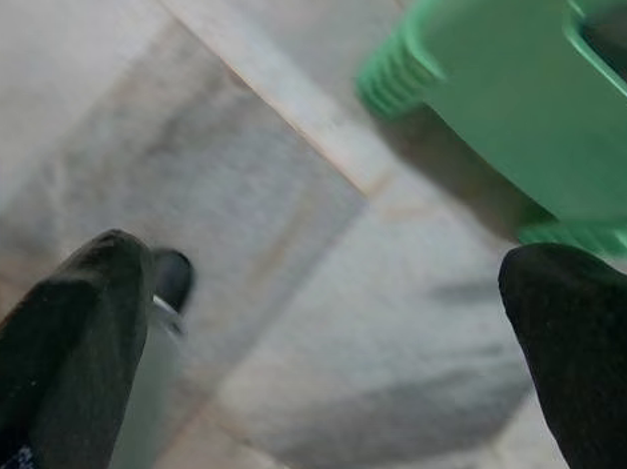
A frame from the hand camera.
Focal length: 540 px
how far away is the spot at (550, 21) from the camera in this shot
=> The spot at (550, 21) sits about 0.352 m away.
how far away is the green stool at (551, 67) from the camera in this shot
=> The green stool at (551, 67) sits about 0.383 m away.
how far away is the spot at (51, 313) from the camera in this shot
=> The spot at (51, 313) sits about 0.066 m away.
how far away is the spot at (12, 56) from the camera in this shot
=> The spot at (12, 56) sits about 0.580 m away.
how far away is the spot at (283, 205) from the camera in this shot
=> The spot at (283, 205) sits about 0.639 m away.
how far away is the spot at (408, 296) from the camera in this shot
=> The spot at (408, 296) sits about 0.670 m away.
